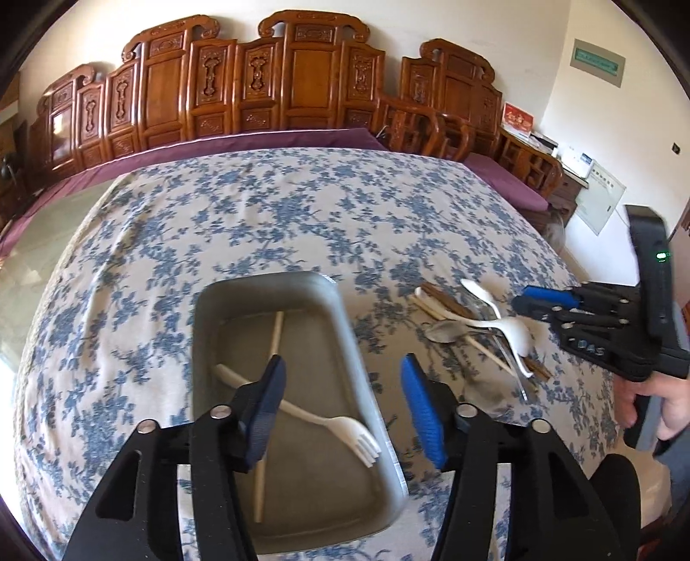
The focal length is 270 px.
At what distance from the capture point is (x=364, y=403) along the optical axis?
187 mm

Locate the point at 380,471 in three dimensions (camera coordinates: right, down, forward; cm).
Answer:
(2.7, 13.2, 16.4)

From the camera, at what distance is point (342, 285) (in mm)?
302

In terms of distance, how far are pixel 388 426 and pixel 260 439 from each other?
0.16m

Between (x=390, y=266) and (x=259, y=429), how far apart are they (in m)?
0.28

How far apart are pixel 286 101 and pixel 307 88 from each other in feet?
0.38

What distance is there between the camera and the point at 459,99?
109.5cm

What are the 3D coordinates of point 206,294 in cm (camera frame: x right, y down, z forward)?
(-11.6, 0.1, 20.3)

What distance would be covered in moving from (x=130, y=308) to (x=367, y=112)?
128.7 cm

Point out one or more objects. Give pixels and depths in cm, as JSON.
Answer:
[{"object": "pale chopstick", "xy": [275, 338], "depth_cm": 24.0}, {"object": "metal spoon", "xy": [444, 332], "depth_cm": 27.6}, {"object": "table", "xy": [268, 225], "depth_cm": 35.7}, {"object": "tray", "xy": [345, 328], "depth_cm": 21.3}]

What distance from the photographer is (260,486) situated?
0.509ft

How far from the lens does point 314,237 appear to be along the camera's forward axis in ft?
1.15

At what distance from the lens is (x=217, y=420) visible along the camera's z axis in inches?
2.70

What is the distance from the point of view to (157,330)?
0.737 ft

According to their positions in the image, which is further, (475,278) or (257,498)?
(475,278)

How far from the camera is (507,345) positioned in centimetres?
27.1

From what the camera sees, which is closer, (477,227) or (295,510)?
(295,510)

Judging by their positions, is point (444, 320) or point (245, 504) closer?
point (245, 504)
